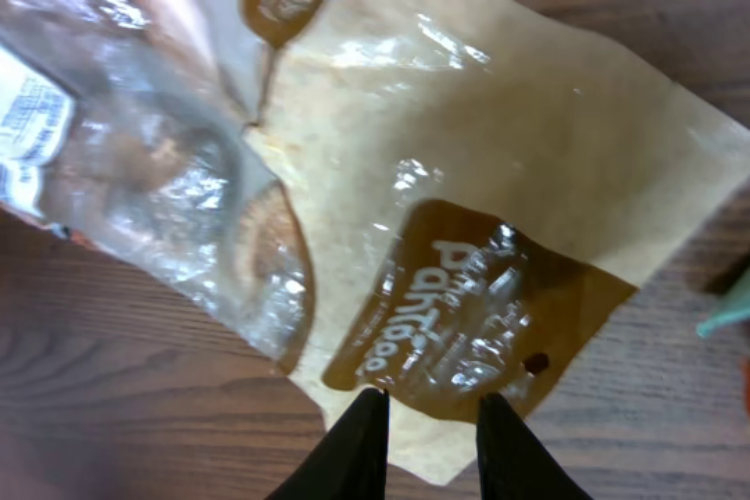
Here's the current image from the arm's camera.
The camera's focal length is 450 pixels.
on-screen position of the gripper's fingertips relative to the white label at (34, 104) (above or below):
below
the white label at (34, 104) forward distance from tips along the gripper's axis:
6 centimeters
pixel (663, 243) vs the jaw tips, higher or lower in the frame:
higher
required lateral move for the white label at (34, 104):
left
